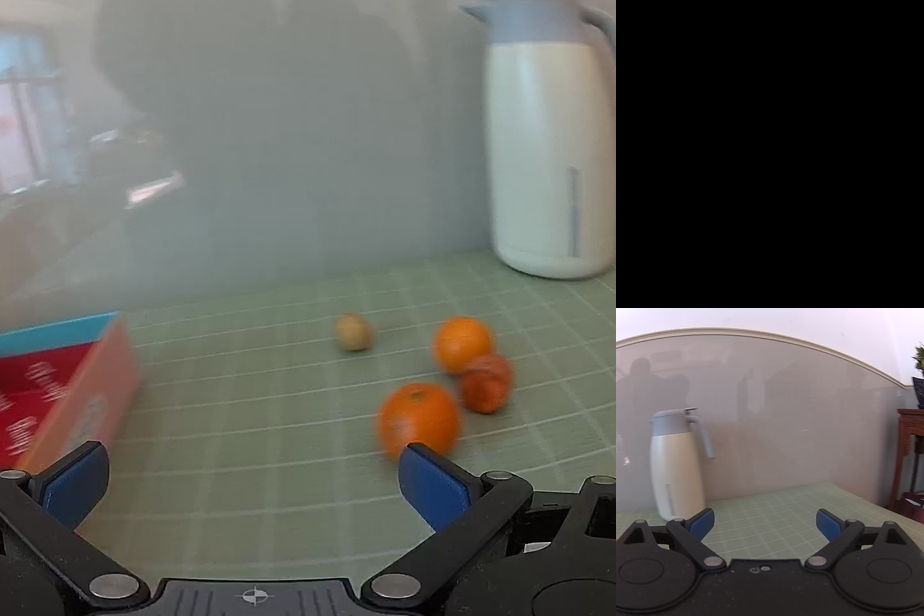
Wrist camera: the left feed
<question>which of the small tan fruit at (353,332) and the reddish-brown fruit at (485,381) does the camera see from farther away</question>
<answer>the small tan fruit</answer>
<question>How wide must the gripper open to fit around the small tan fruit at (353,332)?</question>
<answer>approx. 29 millimetres</answer>
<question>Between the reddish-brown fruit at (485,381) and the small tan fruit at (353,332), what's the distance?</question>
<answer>approx. 114 millimetres</answer>
